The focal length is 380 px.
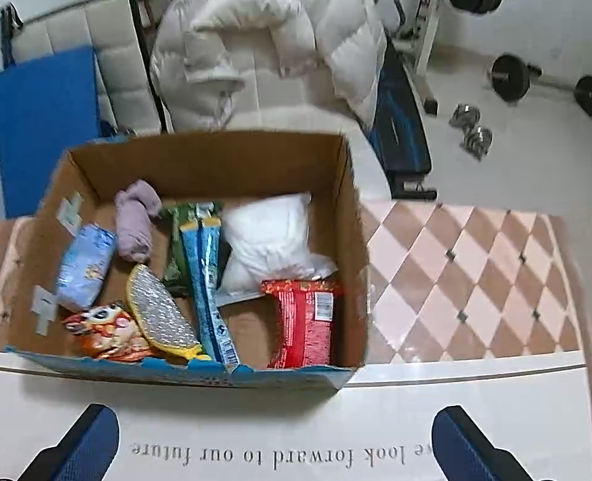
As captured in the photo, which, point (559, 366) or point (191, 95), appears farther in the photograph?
point (191, 95)

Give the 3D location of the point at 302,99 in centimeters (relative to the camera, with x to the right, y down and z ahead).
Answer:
(2.1, -41.1, 104.5)

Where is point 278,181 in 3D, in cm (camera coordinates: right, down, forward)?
(-2.2, -7.6, 47.5)

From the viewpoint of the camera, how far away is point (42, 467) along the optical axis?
6.4 centimetres

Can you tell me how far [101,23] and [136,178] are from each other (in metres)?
0.665

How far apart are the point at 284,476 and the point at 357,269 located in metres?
0.225

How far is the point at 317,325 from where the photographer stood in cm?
36.8

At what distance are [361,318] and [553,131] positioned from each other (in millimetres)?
2254

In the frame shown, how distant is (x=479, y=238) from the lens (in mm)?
495

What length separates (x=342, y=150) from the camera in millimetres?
417

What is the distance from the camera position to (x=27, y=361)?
376 mm

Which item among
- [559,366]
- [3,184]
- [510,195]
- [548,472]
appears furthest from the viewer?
[510,195]

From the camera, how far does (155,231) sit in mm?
466

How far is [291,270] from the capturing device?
1.294ft

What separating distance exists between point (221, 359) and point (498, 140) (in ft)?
6.076

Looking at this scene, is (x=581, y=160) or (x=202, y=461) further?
(x=581, y=160)

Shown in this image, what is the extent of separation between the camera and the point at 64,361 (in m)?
0.288

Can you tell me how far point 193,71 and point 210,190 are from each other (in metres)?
0.554

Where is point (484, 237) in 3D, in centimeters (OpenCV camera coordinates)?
(27.0, -1.2, 49.5)

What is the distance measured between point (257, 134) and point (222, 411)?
308mm

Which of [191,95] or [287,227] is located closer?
[287,227]

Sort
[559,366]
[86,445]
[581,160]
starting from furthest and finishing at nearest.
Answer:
[581,160] → [559,366] → [86,445]

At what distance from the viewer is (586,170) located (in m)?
1.676
